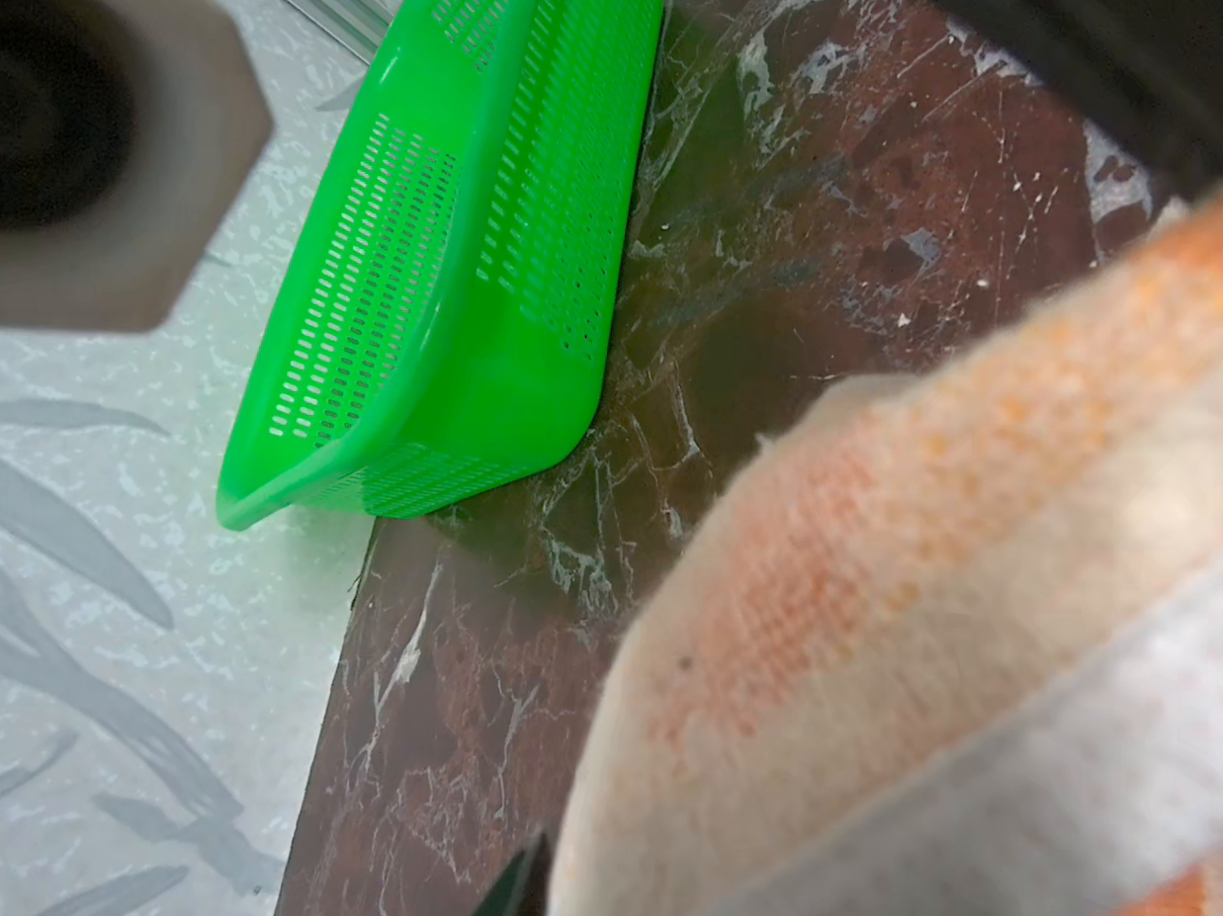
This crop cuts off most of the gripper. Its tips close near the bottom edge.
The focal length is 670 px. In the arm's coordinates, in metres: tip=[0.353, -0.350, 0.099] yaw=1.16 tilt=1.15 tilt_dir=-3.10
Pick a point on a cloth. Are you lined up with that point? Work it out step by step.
Cloth: at (830, 870)
Where the gripper would land if it went straight down: (961, 889)
Offset right in the picture ≈ 0.046 m, ignoring height (the point only appears left of the landing spot because of the viewpoint)
Offset up in the picture ≈ 0.002 m
Picture right, in the arm's axes = (cos(yaw), sin(yaw)) = (cos(1.16), sin(1.16)) = (0.399, 0.917)
Picture up, in the arm's axes = (-sin(yaw), cos(yaw)) = (-0.917, 0.399)
Move = offset right · picture right + offset up · picture up = 0.046 · (0.399, 0.917) + 0.002 · (-0.917, 0.399) = (0.017, 0.043) m
New position = tip + move = (0.353, -0.350) + (0.017, 0.043) = (0.370, -0.307) m
Length of the move = √(0.017² + 0.043²) = 0.046 m
Lined up (within 0.02 m)? 0.046 ≥ 0.02, so no
